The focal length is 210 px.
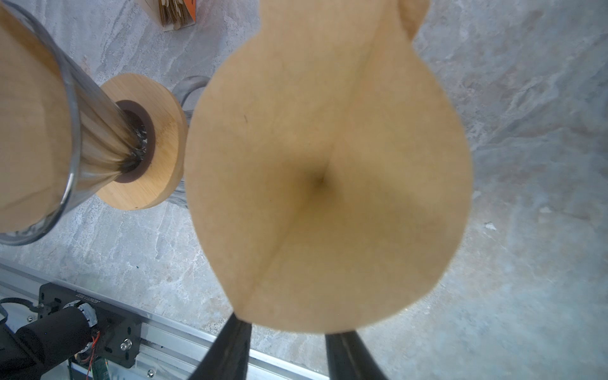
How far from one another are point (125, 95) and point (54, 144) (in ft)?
0.311

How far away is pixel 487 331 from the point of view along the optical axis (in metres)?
0.200

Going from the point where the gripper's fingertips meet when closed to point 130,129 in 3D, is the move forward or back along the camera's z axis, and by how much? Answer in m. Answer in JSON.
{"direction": "forward", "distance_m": 0.060}

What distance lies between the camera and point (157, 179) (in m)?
0.160

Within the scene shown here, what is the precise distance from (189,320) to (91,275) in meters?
0.182

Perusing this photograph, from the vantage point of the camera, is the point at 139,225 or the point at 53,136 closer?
the point at 53,136

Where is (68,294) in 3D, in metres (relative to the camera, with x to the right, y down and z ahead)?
(-0.341, 0.152, 0.329)

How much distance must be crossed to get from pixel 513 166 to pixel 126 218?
0.457 metres

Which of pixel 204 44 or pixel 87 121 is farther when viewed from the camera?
pixel 204 44

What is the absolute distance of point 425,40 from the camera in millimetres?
208

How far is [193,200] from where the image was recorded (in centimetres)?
8.1

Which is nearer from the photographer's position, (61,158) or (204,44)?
(61,158)

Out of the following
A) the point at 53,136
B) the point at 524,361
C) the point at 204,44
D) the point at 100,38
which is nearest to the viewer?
the point at 53,136

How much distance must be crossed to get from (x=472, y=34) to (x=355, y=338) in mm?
268

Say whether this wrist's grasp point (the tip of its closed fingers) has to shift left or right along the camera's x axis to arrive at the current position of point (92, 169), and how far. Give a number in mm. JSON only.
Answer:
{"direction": "left", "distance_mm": 103}

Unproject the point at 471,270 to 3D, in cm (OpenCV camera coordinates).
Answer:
(17.4, 7.2, 20.2)

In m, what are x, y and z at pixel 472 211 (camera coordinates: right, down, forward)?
(0.174, 0.019, 0.201)

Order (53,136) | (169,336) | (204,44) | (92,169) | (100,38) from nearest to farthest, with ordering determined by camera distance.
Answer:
(53,136) → (92,169) → (204,44) → (169,336) → (100,38)

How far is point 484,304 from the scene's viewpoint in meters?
0.200

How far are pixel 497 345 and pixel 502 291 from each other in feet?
0.157

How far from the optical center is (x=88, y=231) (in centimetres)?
32.8

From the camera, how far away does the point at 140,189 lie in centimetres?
16.4

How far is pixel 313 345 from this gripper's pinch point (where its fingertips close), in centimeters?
19.1

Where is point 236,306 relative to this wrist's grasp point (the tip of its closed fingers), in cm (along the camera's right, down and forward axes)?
(-1.7, -1.1, -1.7)

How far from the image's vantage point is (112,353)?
30.8 cm

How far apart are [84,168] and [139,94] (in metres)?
0.084

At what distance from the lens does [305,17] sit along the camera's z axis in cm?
6.2
